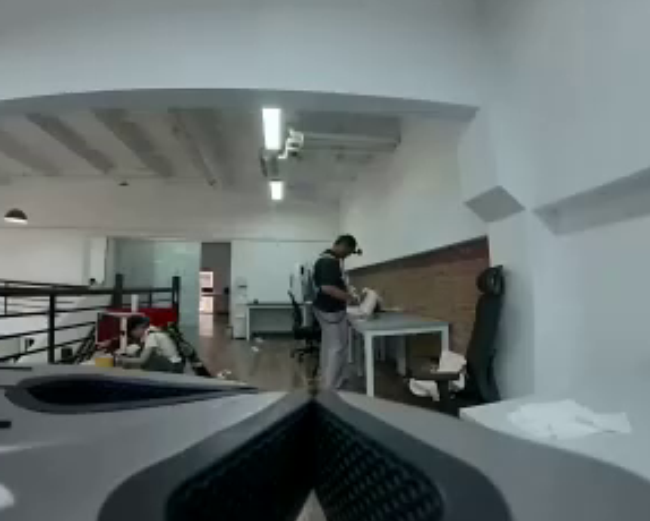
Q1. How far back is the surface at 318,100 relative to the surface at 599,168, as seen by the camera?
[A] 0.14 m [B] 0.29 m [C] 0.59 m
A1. [C]

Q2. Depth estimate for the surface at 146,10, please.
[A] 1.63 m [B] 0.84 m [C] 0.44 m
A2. [A]

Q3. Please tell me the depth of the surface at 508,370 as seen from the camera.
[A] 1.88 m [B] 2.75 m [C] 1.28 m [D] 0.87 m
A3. [A]

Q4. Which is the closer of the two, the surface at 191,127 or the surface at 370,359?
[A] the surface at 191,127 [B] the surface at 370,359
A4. [B]

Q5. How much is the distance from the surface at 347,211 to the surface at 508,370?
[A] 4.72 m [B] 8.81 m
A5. [A]

